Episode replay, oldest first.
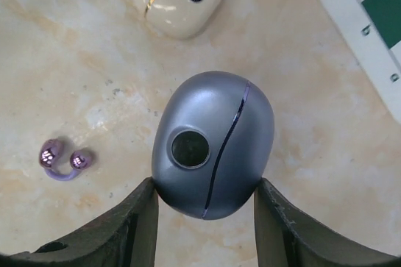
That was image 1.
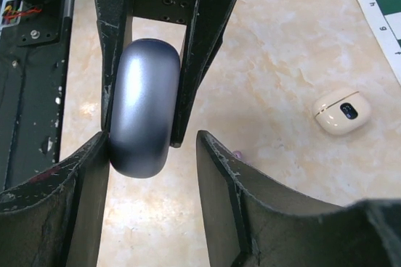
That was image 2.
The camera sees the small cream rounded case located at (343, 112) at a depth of 13 inches.
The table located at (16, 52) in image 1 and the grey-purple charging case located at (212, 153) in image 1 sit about 6 inches from each other.
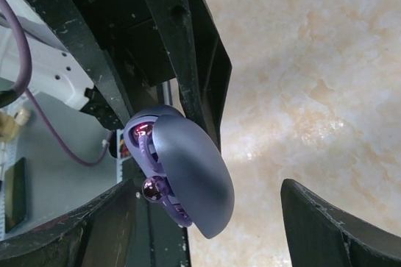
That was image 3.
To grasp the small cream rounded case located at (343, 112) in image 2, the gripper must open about 2 inches.
